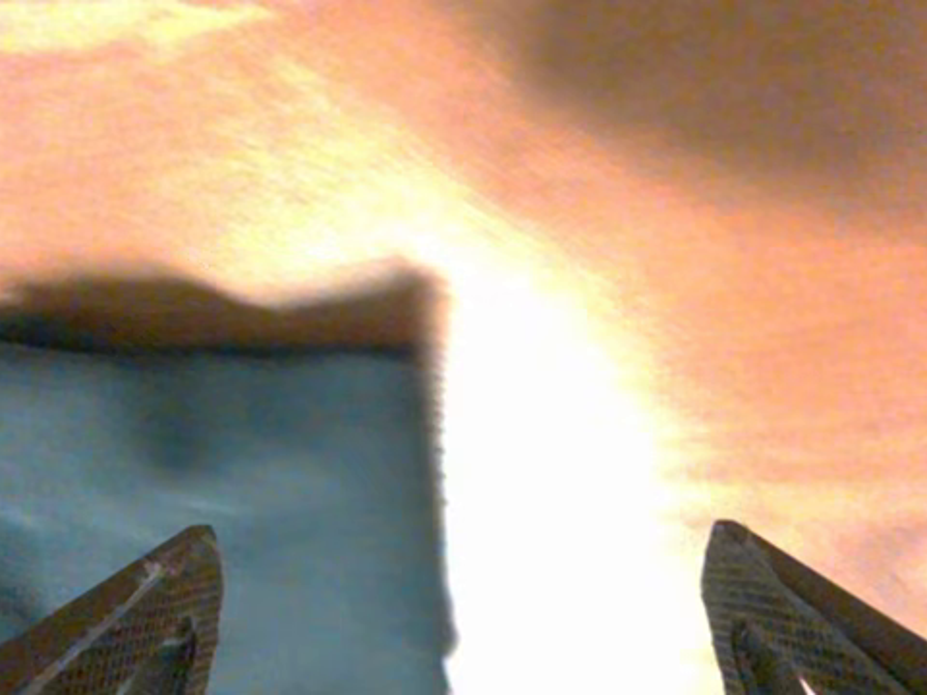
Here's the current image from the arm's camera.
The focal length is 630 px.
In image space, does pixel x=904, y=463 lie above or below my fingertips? above
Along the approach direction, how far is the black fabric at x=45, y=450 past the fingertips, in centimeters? 11.6 centimeters
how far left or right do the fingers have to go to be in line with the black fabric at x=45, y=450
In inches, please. 5.9 inches left
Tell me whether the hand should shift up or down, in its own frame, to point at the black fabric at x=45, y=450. down
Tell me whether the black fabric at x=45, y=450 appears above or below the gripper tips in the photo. above
